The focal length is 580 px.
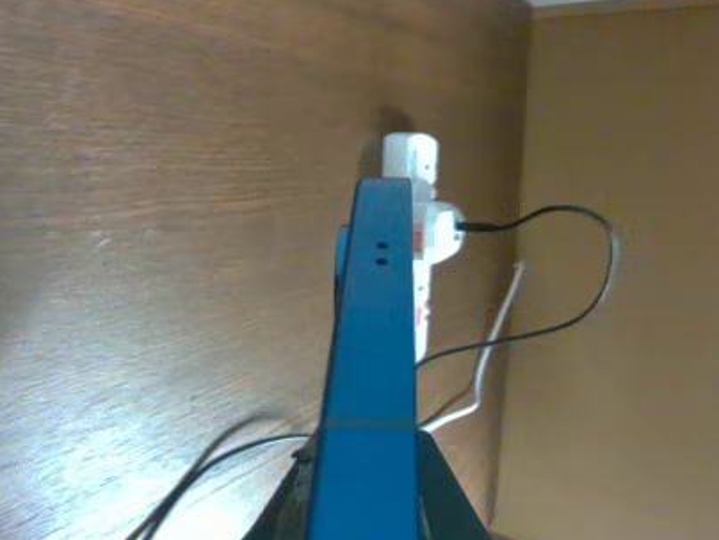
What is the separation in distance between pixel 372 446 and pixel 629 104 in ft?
2.587

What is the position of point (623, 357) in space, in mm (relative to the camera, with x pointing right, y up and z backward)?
(362, -119, -777)

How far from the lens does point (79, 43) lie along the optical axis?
25.4 cm

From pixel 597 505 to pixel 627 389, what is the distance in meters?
0.182

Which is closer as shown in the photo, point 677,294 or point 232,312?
point 232,312

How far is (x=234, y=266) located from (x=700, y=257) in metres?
0.619

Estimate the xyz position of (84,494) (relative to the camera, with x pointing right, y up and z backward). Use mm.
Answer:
(-132, -108, -285)

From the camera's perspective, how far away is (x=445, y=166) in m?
0.596

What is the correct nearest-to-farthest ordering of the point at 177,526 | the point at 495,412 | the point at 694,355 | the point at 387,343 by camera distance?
the point at 387,343
the point at 177,526
the point at 694,355
the point at 495,412

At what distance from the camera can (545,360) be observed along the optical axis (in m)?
0.842

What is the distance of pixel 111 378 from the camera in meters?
0.290

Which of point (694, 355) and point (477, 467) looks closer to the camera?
point (694, 355)

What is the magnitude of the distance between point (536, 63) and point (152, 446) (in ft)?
2.356

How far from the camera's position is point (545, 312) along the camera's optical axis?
833mm

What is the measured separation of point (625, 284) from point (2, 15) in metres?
0.743

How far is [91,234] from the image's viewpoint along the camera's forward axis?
27.1cm

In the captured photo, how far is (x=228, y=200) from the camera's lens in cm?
34.0

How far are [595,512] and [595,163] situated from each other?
0.499 metres

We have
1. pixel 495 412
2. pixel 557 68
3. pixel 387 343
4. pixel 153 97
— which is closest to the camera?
pixel 387 343

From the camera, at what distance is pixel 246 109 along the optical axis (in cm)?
34.4

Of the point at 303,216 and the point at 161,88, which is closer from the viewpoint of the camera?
the point at 161,88

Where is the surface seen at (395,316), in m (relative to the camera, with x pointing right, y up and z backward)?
(0.006, -0.008, -0.095)

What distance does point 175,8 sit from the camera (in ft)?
0.960
